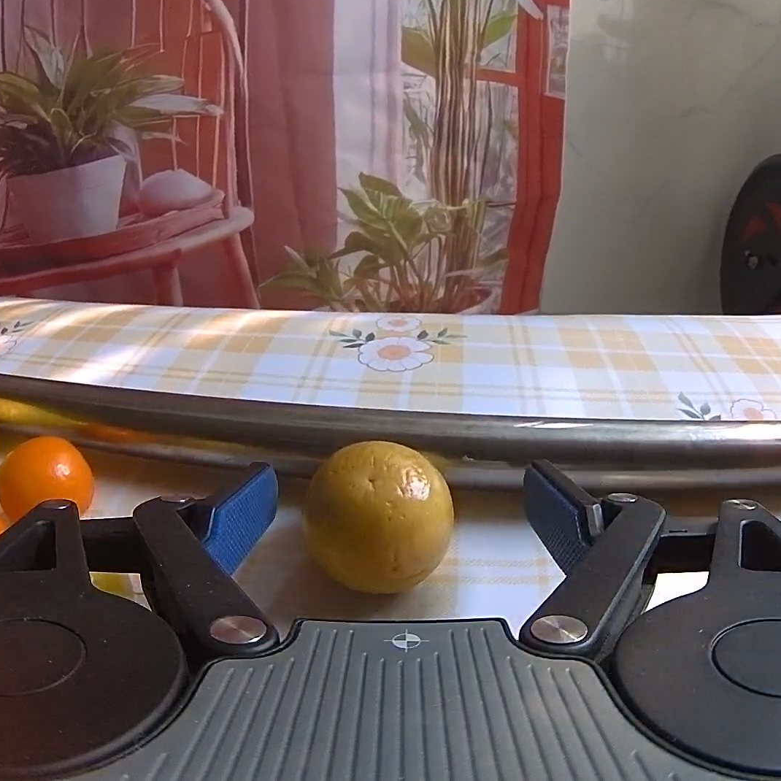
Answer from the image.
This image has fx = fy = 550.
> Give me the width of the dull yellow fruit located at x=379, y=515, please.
0.044 m.
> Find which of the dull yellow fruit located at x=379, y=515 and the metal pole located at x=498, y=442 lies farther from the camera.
The metal pole.
